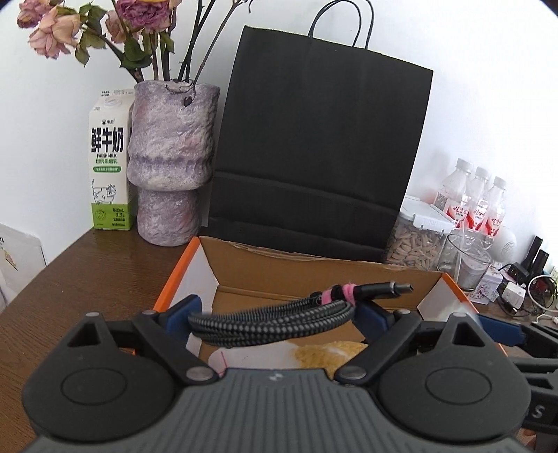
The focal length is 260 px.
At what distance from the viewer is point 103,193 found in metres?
0.347

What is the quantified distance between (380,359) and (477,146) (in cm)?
52.8

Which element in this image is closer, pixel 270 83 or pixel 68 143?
pixel 270 83

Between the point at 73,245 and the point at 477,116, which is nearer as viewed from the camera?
the point at 73,245

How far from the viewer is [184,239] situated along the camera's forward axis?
0.381m

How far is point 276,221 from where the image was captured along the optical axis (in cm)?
34.7

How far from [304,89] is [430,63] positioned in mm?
271

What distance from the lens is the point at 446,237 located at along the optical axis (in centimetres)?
33.6

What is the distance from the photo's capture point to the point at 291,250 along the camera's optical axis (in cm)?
36.0

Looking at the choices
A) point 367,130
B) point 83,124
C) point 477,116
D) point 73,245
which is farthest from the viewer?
point 83,124

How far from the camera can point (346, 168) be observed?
313 mm

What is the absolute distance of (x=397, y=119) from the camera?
27.6 centimetres

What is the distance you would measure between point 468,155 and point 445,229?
0.199 metres

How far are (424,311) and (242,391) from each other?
1.126 feet

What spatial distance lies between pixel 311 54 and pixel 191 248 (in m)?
0.267

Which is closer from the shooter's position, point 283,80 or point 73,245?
point 283,80

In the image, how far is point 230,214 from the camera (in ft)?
1.126

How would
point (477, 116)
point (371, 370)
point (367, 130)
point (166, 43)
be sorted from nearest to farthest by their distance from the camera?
1. point (371, 370)
2. point (166, 43)
3. point (367, 130)
4. point (477, 116)

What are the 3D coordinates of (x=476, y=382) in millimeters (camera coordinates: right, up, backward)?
(50, -38, -43)

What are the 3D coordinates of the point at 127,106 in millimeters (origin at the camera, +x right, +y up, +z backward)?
(-220, 187, -304)

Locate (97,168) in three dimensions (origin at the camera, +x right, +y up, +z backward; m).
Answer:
(-0.280, 0.102, -0.326)

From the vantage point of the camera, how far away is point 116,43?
249 mm

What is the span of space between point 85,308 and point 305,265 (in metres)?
0.260
